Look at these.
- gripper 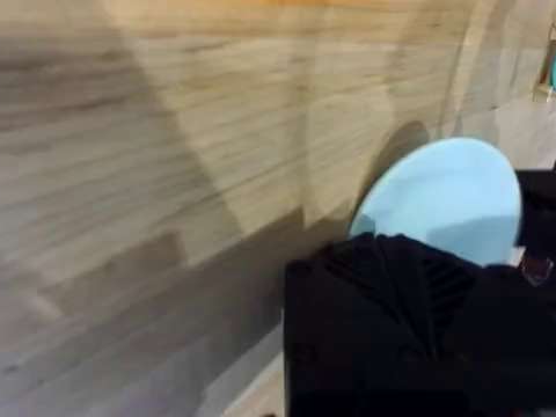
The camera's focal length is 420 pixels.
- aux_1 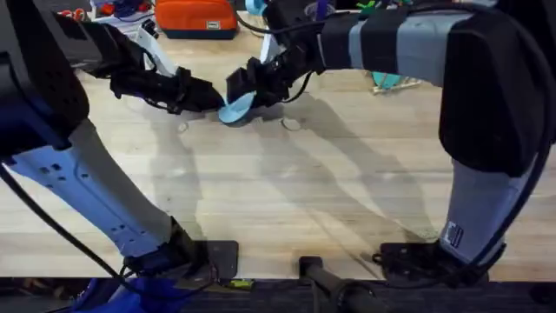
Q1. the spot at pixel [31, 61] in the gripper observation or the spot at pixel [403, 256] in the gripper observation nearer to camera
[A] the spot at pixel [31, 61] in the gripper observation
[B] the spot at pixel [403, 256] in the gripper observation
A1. [A]

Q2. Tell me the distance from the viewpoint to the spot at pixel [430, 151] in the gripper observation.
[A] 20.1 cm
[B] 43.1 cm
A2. [A]

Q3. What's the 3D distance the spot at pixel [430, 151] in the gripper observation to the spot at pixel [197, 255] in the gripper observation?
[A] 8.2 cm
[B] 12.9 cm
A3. [B]

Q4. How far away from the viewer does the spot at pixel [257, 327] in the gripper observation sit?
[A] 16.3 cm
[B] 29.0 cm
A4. [A]

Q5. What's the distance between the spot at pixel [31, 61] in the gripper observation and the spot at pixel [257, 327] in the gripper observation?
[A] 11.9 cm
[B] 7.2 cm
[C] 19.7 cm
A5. [A]

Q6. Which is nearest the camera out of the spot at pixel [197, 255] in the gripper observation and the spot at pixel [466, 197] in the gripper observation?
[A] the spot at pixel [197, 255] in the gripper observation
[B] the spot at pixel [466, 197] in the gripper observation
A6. [A]

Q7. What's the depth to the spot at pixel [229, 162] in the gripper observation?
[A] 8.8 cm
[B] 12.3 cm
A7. [B]

